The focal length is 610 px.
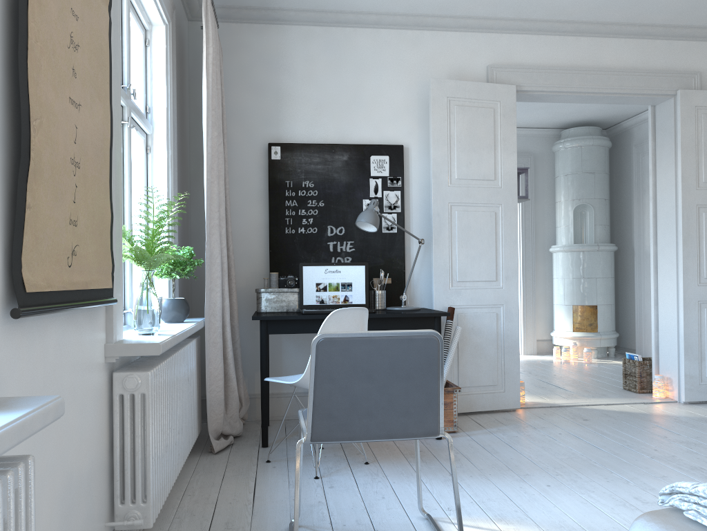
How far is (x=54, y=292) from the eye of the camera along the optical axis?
1.52 m

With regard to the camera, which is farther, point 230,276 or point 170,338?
point 230,276

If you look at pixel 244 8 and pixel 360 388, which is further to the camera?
pixel 244 8

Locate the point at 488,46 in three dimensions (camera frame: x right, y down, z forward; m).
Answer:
(0.99, -1.68, 4.47)

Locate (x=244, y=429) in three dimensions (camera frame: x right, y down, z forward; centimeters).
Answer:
(-71, 99, 398)

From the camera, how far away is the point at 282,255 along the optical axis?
421cm

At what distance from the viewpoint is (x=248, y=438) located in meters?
3.73

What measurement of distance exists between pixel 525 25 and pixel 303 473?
3.46 metres

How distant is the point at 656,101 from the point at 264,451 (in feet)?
12.8

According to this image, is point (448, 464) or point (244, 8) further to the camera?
point (244, 8)

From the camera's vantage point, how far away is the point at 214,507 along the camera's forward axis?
8.54 feet

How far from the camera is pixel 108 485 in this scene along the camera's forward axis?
6.89 ft

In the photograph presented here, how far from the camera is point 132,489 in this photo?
7.06 ft

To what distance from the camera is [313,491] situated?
278cm

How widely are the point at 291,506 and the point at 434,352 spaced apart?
1.11 meters

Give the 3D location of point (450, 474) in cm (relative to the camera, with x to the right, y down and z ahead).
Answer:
(48, 97, 300)

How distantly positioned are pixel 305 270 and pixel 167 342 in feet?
5.77

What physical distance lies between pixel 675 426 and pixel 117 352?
3449 mm

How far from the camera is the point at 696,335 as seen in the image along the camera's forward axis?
4.57 meters

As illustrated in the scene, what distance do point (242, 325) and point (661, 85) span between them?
11.7 feet

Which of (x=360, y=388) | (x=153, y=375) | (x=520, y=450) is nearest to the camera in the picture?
(x=360, y=388)

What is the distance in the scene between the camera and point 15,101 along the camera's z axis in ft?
4.55

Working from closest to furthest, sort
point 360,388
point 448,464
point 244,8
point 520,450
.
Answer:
point 360,388 < point 448,464 < point 520,450 < point 244,8
